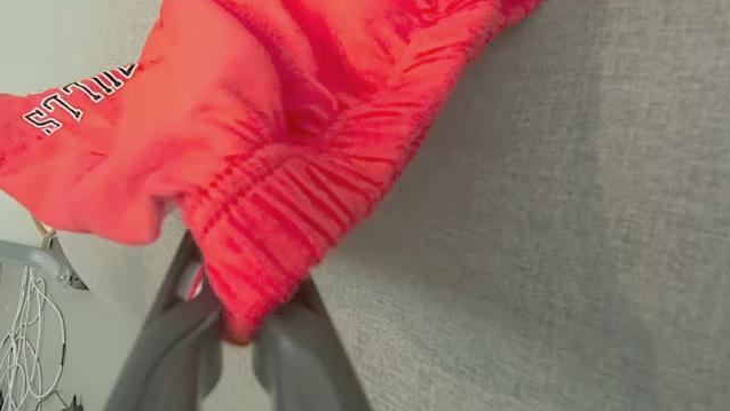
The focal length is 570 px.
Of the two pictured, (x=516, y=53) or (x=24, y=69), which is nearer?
(x=516, y=53)

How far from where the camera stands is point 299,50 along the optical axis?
0.134 meters

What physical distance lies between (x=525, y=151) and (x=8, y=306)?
1.668 metres

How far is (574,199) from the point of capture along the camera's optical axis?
0.510 feet

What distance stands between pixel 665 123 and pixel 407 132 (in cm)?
6.0

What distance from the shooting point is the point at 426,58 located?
0.138m

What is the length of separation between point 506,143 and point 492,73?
0.83 inches

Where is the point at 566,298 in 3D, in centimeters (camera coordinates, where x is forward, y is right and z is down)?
(15.7, 4.8, 2.3)

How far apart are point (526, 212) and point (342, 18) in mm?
70

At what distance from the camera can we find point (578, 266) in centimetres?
15.5

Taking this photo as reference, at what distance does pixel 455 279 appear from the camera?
0.583ft

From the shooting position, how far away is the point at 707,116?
0.138 metres

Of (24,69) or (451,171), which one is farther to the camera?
(24,69)

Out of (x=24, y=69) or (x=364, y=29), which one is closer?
(x=364, y=29)

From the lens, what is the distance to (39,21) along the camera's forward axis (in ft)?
3.440

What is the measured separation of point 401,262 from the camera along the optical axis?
191 mm

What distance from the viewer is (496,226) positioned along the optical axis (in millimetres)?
169

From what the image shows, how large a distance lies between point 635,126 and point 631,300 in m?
0.040

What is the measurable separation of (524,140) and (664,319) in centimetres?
5.3

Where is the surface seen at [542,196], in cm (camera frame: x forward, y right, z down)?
(16.1, 4.4, -0.3)

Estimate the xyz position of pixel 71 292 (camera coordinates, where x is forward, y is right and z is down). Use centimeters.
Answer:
(116.1, -64.5, 20.0)

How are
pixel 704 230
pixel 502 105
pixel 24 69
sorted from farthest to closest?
pixel 24 69
pixel 502 105
pixel 704 230

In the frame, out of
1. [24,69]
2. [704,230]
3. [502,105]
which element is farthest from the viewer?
[24,69]
